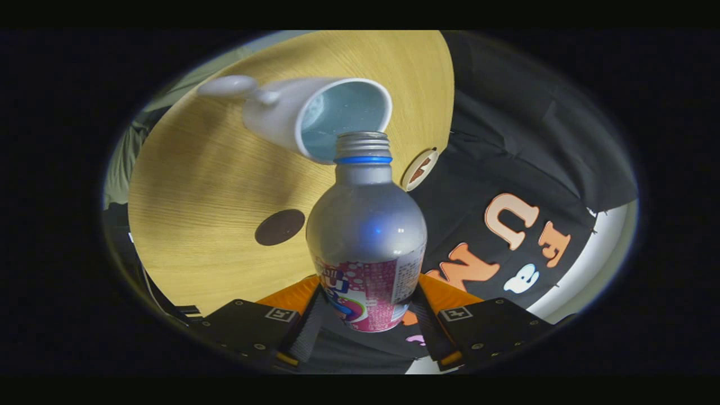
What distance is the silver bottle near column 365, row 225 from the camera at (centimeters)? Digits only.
8.1
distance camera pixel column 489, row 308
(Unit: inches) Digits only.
2.4
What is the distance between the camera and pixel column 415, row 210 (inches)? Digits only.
3.7
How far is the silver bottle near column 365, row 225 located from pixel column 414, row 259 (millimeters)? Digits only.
36
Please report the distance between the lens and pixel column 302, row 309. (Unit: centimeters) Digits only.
8.1
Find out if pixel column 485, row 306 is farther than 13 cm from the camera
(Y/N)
N
